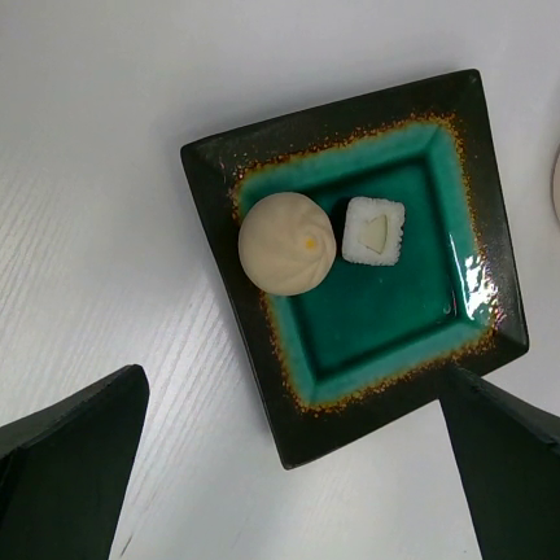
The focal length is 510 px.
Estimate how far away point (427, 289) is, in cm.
35.5
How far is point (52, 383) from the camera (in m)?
0.285
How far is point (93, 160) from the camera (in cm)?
27.4
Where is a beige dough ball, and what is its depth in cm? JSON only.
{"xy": [288, 237], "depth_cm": 27.3}
